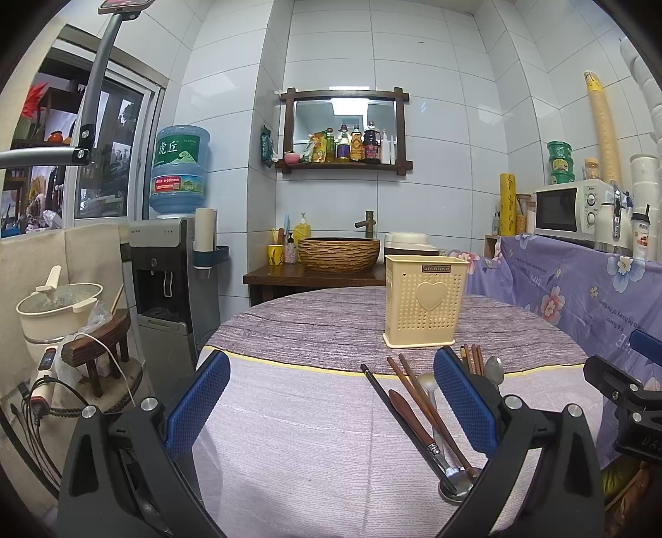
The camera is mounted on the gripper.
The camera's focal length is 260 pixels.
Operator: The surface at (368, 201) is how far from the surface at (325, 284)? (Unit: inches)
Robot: Close to 25.0 inches.
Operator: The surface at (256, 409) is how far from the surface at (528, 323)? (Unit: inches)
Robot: Close to 23.9 inches.
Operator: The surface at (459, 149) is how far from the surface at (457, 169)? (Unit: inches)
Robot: Close to 5.5 inches.
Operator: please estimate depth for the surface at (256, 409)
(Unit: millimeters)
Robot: About 259 millimeters.
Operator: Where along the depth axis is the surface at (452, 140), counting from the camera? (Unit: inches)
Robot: Estimated at 49.3 inches.
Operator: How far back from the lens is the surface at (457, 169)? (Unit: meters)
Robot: It's about 1.288 meters away.
